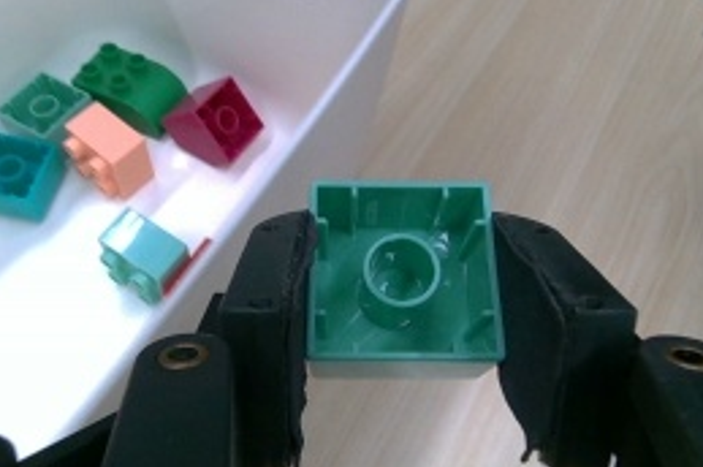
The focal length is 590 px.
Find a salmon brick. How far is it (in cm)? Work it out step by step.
Location: (109, 150)
Opposite edges: (73, 116), (142, 185)
Apparent span = √((142 − 73)² + (185 − 116)²) = 98 px
Real span ≈ 4.3 cm
Distance = focal length × real span ÷ apparent span = 590 × 4.3 ÷ 98 = 25.9 cm
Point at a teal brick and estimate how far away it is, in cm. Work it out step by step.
Location: (9, 172)
Opposite edges: (4, 212), (19, 140)
Apparent span = √((19 − 4)² + (212 − 140)²) = 74 px
Real span ≈ 3.4 cm
Distance = focal length × real span ÷ apparent span = 590 × 3.4 ÷ 74 = 27.1 cm
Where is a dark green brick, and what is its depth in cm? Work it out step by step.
Location: (128, 85)
Opposite edges: (94, 58), (170, 111)
Apparent span = √((170 − 94)² + (111 − 58)²) = 93 px
Real span ≈ 4.6 cm
Distance = focal length × real span ÷ apparent span = 590 × 4.6 ÷ 93 = 29.2 cm
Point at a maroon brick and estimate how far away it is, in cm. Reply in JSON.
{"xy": [215, 123], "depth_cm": 27.9}
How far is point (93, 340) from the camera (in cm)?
25.3
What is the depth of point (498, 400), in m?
0.27
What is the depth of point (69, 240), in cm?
27.2
